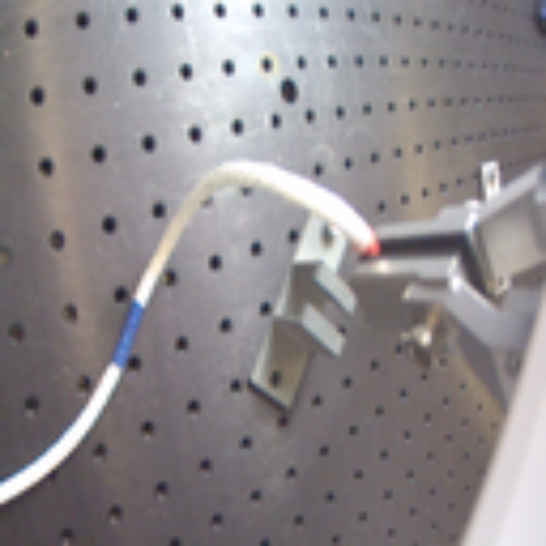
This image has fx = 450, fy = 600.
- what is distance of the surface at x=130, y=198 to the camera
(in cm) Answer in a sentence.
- From the viewpoint of this photo, the surface at x=130, y=198 is 18.6 cm away.
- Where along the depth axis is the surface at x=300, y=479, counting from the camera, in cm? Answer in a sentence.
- The camera is separated from the surface at x=300, y=479 by 23.8 cm.
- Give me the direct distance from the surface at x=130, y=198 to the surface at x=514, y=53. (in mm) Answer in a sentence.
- The surface at x=514, y=53 lies at a distance from the surface at x=130, y=198 of about 390 mm.
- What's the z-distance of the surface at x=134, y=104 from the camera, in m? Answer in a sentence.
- The estimated depth of the surface at x=134, y=104 from the camera is 0.186 m.
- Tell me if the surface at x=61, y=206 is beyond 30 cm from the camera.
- no
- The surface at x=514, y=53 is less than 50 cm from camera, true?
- yes
